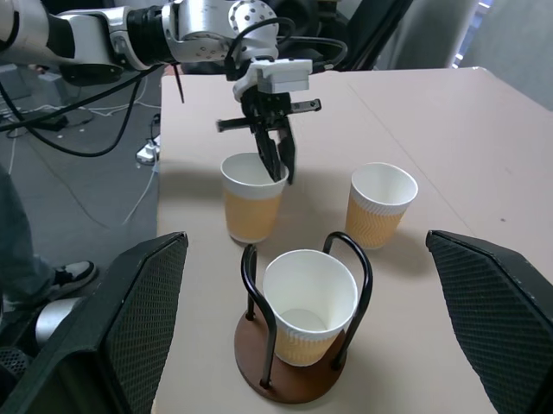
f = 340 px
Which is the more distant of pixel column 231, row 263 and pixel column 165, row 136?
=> I think pixel column 165, row 136.
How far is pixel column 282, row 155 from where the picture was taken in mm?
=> Around 377 mm.
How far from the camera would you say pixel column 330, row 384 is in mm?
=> 288 mm, roughly.
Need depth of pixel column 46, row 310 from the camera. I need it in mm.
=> Its depth is about 432 mm.
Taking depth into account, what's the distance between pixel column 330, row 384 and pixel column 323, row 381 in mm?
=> Straight line: 6 mm.
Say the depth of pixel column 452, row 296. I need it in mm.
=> About 91 mm from the camera.
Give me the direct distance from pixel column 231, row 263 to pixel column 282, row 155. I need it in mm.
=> 134 mm
